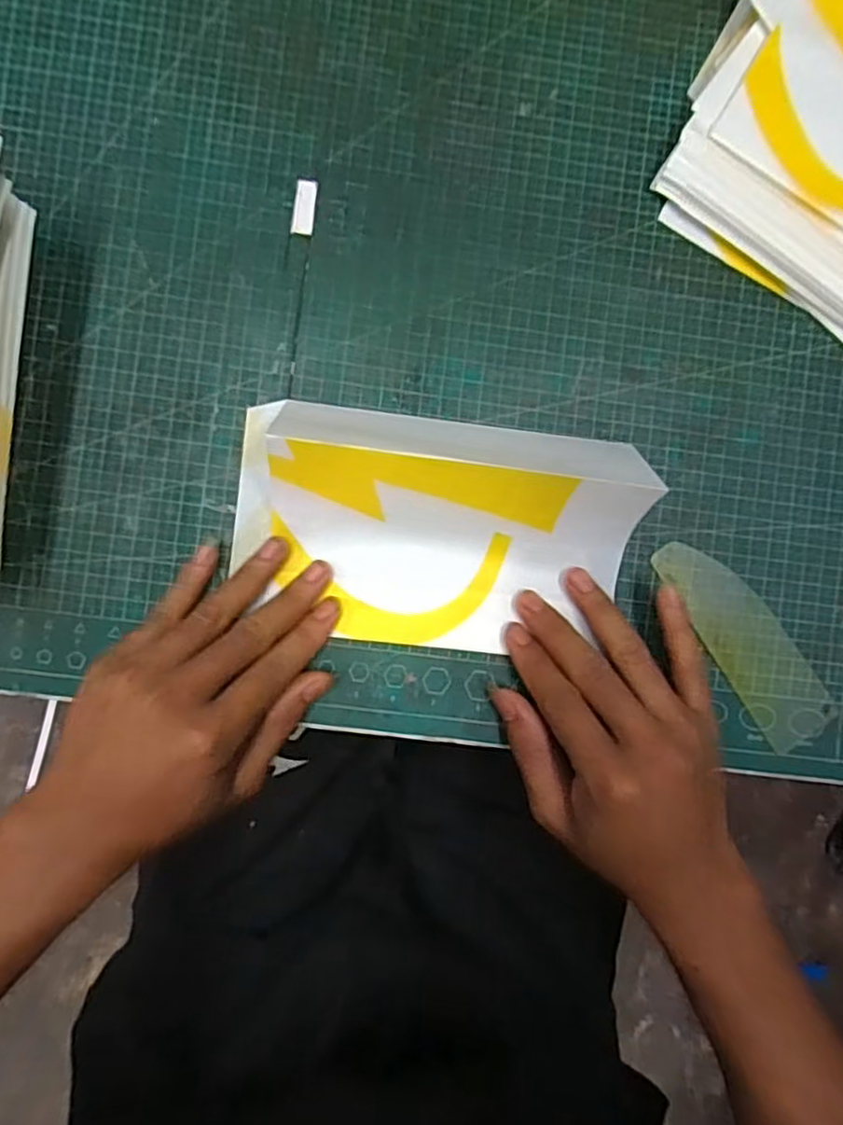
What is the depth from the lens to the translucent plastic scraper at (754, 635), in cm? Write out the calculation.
Edges: (680, 542), (811, 741)
Actual size across the view ≈ 12.5 cm
Apparent size = sqrt((811 - 680)^2 + (741 - 542)^2) = 238 px
Focal length ≈ 680 px
Distance = focal length * actual size / apparent size = 680 * 12.5 / 238 = 35.7 cm
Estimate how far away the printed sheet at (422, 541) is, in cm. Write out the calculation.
Edges: (242, 441), (662, 495)
Actual size across the view ≈ 20.0 cm
Apparent size = sqrt((662 - 242)^2 + (495 - 441)^2) = 423 px
Distance = focal length * actual size / apparent size = 680 * 20.0 / 423 = 32.2 cm
